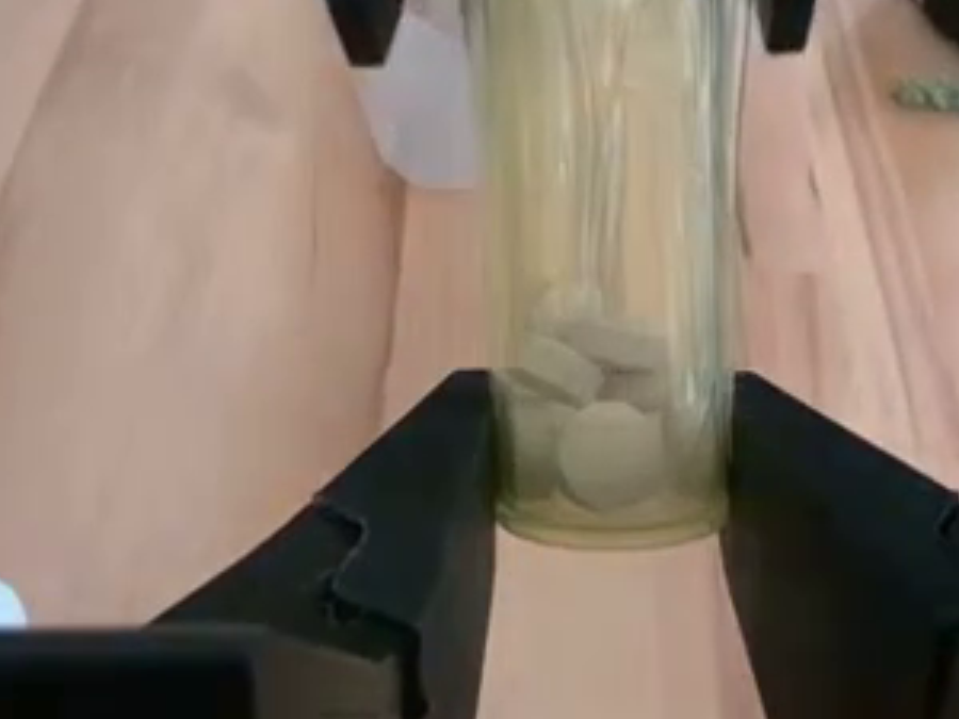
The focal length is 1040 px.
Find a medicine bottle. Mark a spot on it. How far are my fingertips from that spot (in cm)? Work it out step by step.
Where the fingertips would meet: at (616, 410), depth ~ 10.9 cm
Medicine bottle: at (602, 199), depth ~ 9.2 cm
Ahead = object depth - fingertip depth = 9.2 - 10.9 = -1.7 cm
Right of the fingertips ~ -0.3 cm
Down from the fingertips ~ -2.2 cm
Total distance = sqrt(ahead**2 + right**2 + down**2) = sqrt((-1.7)**2 + (-0.3)**2 + (-2.2)**2) = 2.8 cm
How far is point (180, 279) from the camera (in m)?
0.349
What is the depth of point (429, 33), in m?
0.341
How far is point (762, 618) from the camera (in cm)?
9.0
